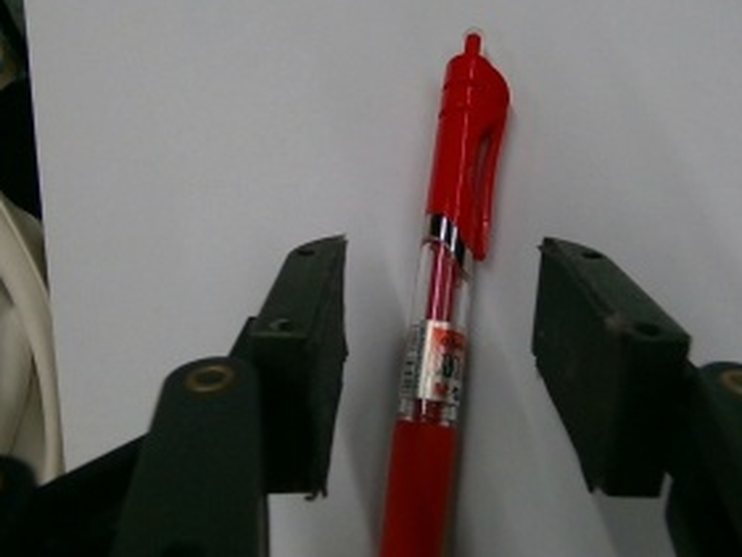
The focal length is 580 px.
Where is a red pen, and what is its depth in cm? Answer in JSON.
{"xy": [476, 91], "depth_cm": 13.4}
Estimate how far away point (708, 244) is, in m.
0.127
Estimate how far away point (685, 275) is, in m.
0.125
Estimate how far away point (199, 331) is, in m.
0.127
